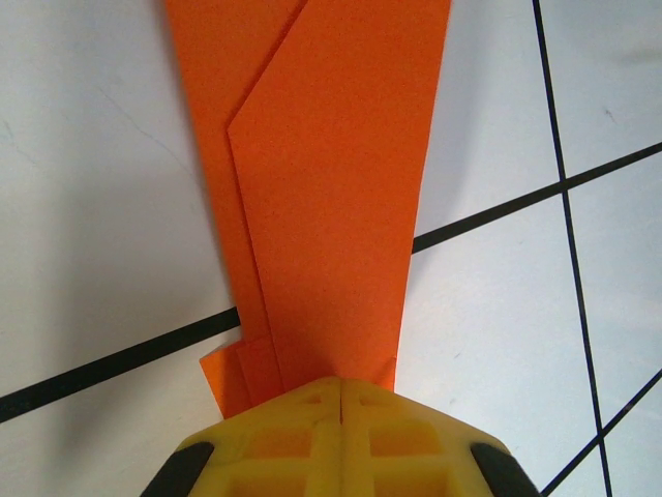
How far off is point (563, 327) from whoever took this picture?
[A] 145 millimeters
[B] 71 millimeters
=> [A]
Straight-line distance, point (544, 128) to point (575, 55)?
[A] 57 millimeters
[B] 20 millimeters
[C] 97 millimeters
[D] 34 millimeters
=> [D]
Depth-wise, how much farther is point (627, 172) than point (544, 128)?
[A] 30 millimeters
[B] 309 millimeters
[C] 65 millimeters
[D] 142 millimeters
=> [A]
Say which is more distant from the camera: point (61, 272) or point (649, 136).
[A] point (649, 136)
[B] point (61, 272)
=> [A]
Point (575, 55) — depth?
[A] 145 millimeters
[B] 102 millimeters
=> [A]
